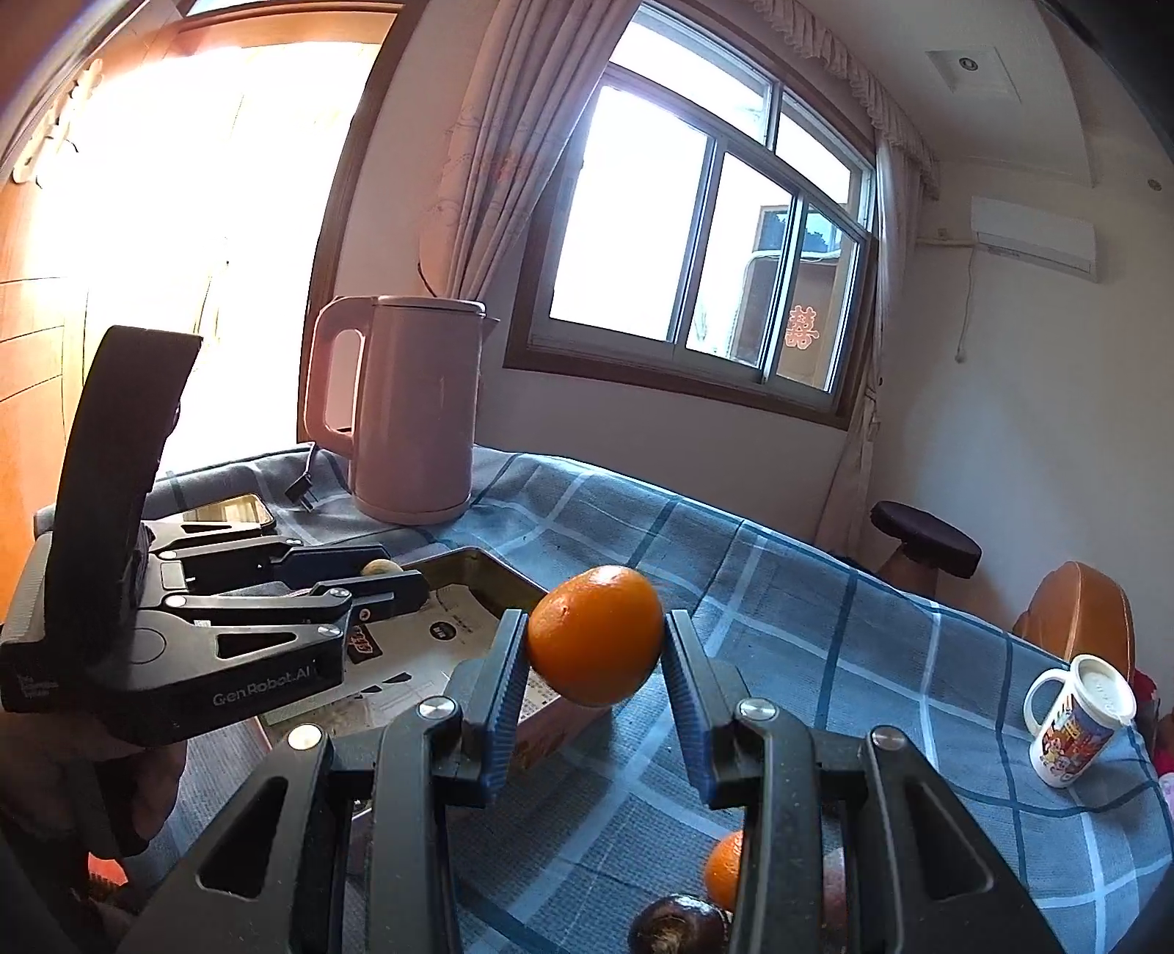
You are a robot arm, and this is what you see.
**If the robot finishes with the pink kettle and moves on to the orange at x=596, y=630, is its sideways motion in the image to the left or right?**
right

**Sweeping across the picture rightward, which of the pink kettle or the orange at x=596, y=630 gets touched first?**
the pink kettle

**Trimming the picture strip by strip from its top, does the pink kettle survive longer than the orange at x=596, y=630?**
no

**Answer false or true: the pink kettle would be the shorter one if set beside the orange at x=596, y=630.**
false

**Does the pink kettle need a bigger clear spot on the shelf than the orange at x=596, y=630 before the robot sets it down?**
yes

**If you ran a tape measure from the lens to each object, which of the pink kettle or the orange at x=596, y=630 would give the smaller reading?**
the orange

